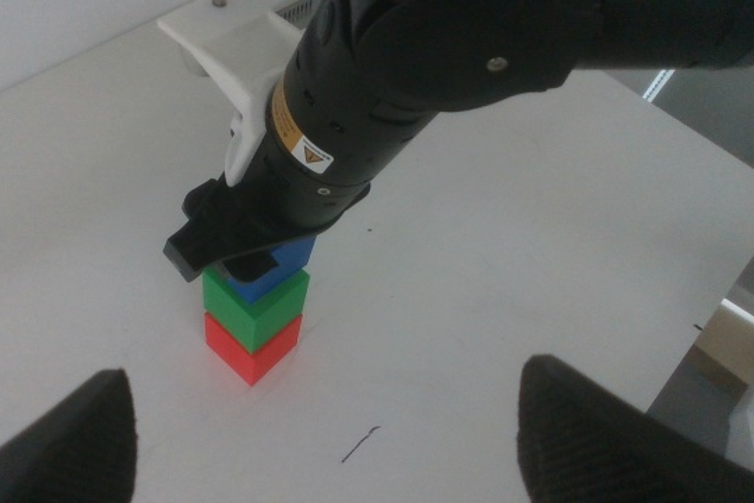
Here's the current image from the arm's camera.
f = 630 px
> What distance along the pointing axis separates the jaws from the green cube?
24.6 cm
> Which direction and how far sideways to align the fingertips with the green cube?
left: 3.7 cm
